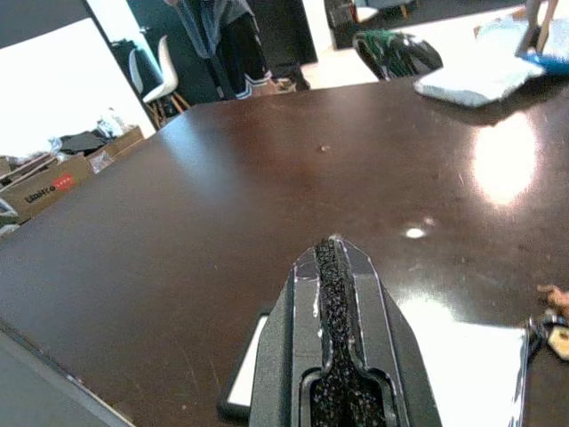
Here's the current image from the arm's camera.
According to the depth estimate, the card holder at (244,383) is 10.9 inches from the camera.
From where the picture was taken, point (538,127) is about 16.6 inches away.
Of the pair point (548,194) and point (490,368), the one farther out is point (548,194).
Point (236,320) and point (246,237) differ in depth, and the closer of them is point (236,320).
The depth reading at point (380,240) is 14.0 inches.
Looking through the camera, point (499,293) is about 10.6 inches away.
